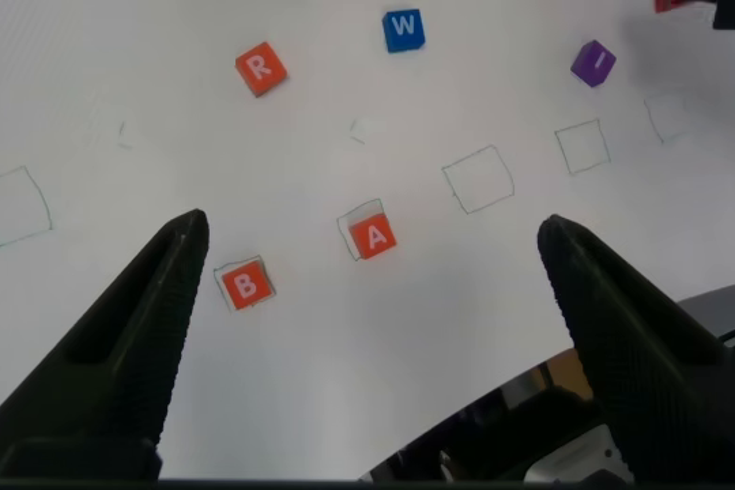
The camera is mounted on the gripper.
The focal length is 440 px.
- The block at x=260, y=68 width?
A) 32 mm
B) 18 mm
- A
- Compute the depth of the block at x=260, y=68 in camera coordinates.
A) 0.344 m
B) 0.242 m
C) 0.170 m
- A
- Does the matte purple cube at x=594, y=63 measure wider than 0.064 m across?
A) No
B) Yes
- A
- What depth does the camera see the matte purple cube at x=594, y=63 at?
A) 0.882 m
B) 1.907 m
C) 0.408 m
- C
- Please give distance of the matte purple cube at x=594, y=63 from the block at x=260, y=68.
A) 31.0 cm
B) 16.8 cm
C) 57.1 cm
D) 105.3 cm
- A
